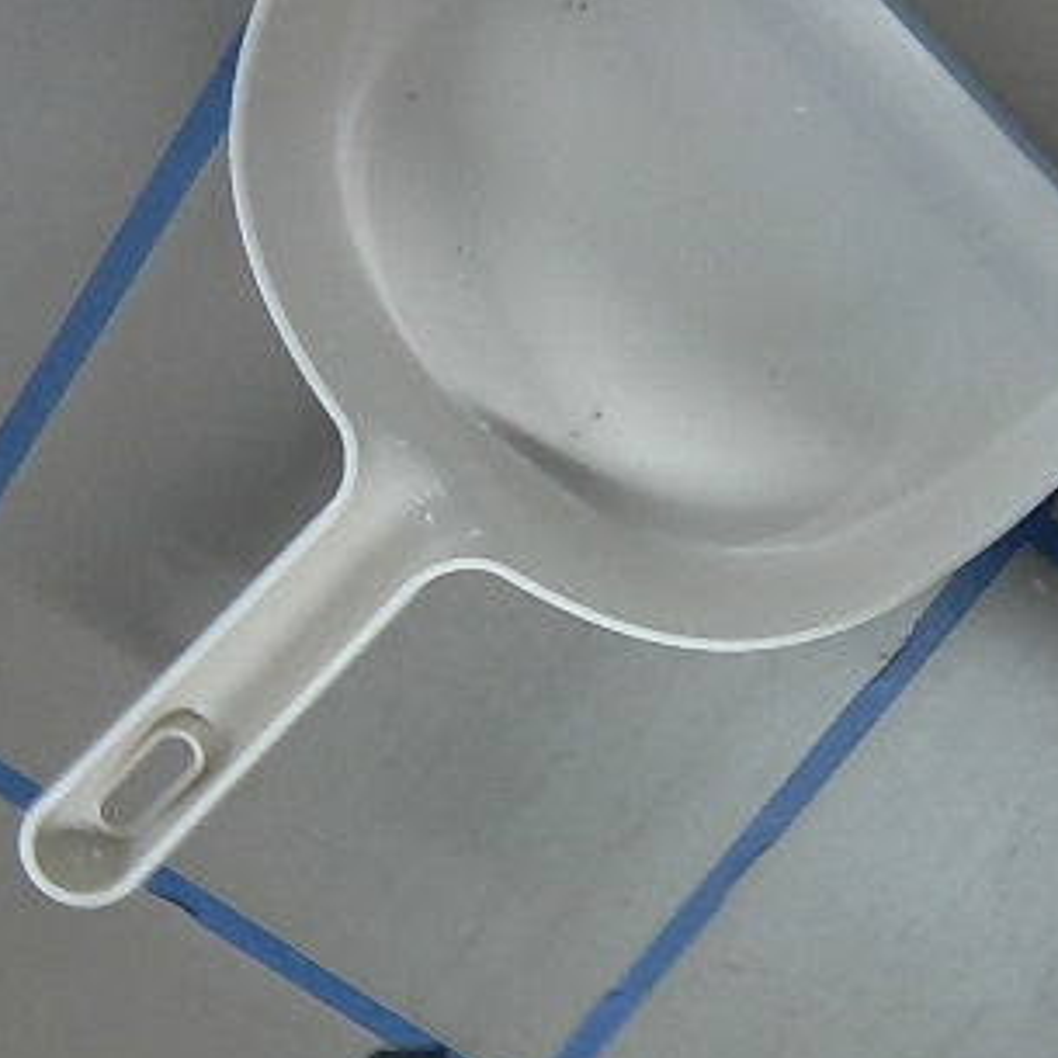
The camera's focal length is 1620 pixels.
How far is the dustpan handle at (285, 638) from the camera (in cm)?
40.6
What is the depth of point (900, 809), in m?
0.473
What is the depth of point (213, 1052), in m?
0.496
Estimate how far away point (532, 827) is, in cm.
47.4
